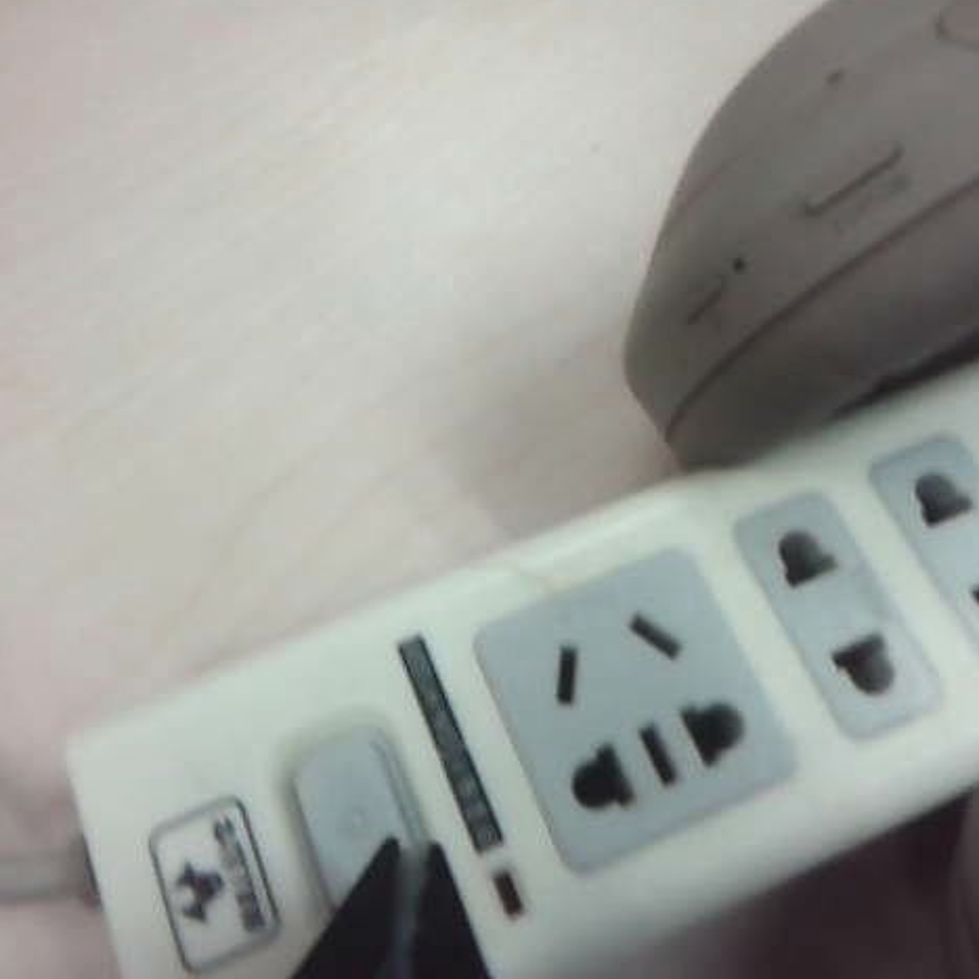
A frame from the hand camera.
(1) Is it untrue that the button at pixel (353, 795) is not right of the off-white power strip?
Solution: no
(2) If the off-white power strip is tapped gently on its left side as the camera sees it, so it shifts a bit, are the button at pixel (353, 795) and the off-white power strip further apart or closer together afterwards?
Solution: further apart
